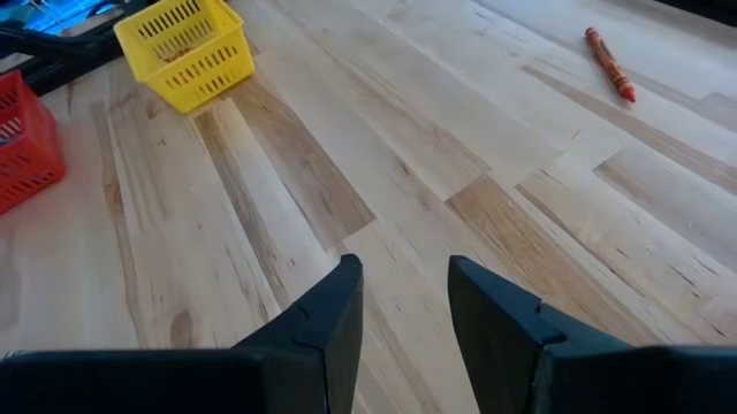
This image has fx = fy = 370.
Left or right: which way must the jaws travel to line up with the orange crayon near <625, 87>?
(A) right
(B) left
A

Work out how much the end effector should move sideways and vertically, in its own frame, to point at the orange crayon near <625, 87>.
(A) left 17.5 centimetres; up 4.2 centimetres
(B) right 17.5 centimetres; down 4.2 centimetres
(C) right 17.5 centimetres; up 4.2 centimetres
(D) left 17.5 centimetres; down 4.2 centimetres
C

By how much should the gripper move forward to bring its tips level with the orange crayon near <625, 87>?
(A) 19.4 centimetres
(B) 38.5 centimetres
A

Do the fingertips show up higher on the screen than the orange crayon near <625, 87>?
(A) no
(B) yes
A

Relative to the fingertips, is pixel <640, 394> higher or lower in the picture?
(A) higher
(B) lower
B

